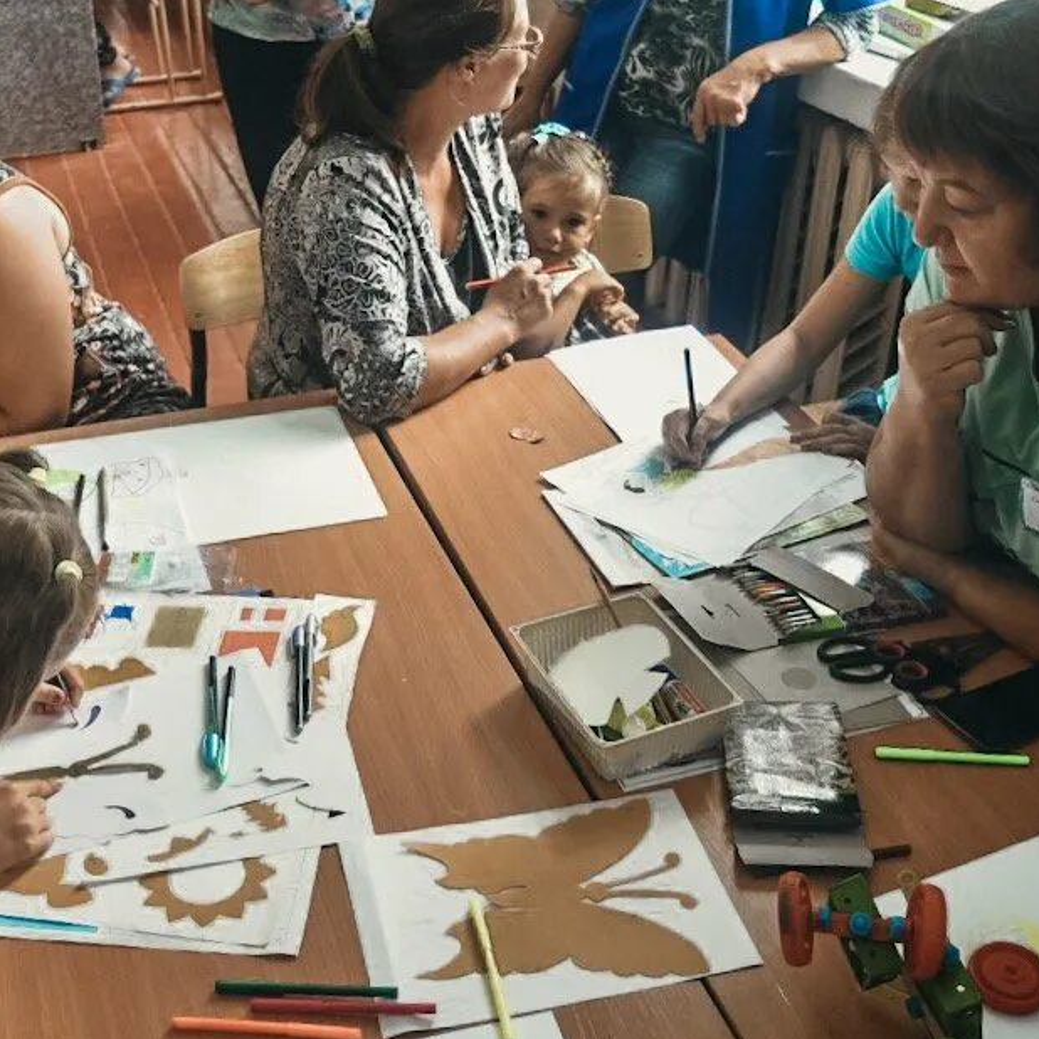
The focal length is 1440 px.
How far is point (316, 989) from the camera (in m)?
1.132
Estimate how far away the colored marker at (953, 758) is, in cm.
132.9
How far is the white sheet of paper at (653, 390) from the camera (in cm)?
206.6
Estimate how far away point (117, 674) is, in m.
1.492
